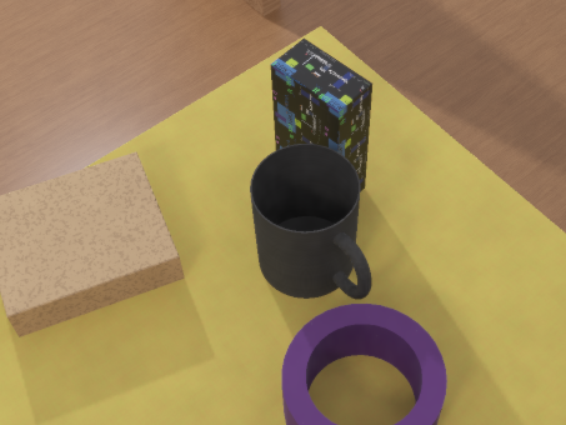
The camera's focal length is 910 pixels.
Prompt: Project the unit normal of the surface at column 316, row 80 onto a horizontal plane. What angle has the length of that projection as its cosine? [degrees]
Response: 90

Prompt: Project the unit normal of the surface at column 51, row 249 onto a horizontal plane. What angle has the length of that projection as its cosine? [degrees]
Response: 90

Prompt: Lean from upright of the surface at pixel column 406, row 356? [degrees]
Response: 0

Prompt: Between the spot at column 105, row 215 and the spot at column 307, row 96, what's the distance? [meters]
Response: 0.179

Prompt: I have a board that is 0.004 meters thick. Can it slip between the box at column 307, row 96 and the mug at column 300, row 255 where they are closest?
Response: yes

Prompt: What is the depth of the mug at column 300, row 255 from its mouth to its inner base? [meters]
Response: 0.088

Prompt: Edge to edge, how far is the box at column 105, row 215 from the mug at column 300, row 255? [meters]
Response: 0.057

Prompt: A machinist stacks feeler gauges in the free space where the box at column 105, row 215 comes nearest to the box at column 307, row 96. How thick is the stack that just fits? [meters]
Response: 0.102

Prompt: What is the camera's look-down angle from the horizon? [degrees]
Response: 55

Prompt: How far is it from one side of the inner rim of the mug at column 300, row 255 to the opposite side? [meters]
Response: 0.073

